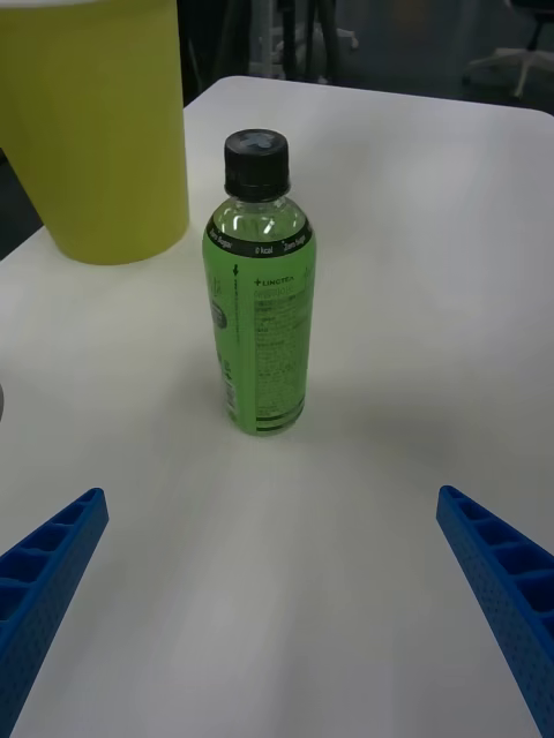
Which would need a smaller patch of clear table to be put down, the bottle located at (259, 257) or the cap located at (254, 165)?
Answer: the cap
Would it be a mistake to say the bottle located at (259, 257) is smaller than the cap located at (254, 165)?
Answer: yes
